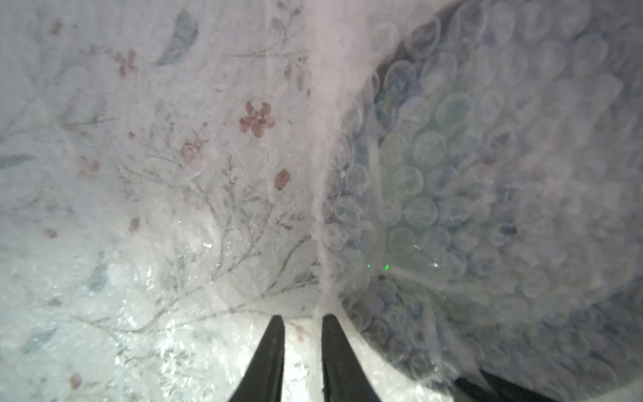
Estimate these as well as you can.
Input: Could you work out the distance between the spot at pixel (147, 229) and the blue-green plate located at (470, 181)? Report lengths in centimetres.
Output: I get 15.2cm.
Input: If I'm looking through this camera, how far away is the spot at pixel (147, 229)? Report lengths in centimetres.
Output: I'd estimate 11.7cm.
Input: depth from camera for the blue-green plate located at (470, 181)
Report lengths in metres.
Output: 0.089m or so.
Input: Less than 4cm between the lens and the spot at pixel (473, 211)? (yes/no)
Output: no
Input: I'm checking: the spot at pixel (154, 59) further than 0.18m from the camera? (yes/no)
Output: no
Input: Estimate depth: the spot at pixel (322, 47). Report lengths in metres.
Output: About 0.096m.
